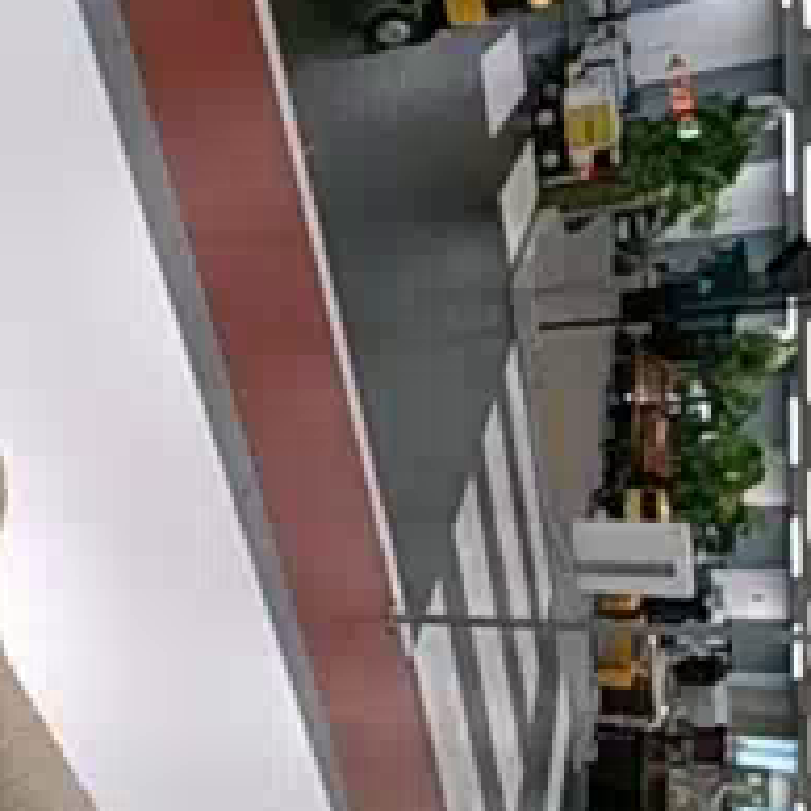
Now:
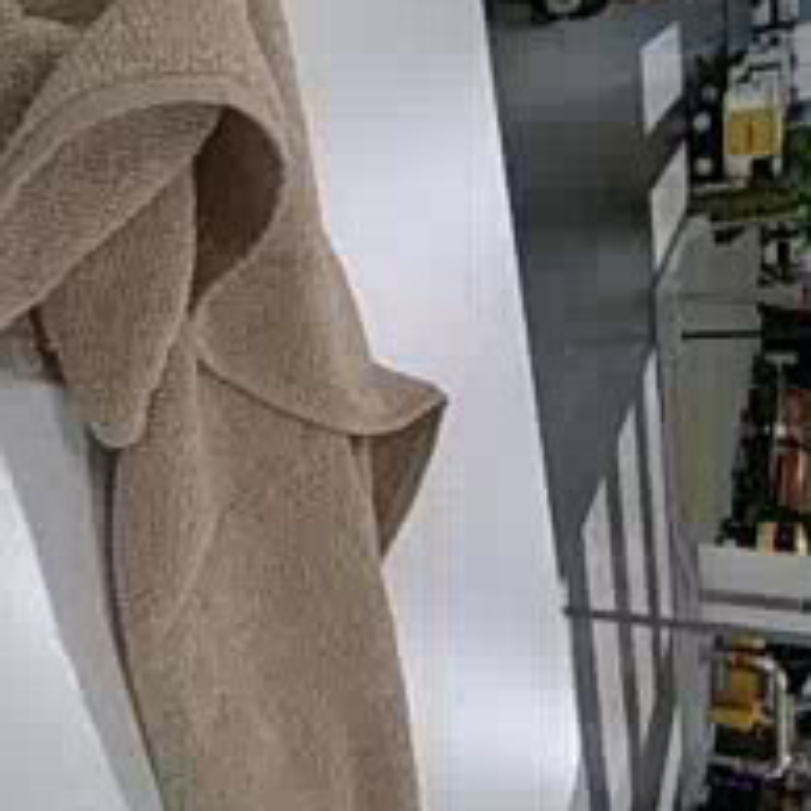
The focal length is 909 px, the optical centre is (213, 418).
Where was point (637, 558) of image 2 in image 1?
[512, 547]
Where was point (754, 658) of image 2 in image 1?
[629, 621]
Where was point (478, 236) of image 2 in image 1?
[182, 501]
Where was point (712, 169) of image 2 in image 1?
[558, 162]
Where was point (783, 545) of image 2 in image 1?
[647, 511]
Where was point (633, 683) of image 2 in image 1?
[517, 672]
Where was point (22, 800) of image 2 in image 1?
out of view
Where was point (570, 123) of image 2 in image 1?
[413, 142]
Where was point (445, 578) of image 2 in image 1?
out of view
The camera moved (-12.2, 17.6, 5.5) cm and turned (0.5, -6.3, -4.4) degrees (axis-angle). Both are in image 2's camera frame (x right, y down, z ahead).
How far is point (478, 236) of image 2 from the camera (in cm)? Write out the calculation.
Match in image 1: (182, 501)
Lens distortion: small
Without the rotation = (182, 501) rotated by (-0.5, 6.3, 4.4) degrees = (275, 510)
Disparity in y = 510 - 236 = 274 px
Pixels from centre = 510 - 418 = 92 px
Depth = (focal length * move down - pixels from centre * move ahead) / disparity = (909 * 17.6 - 92 * 5.5) / 274 = (15998.4 - 506) / 274 = 15492.4 / 274 = 56.5 cm
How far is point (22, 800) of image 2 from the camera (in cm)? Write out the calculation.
Match in image 1: out of view, so can't triangulate
Depth: about 29.5 cm
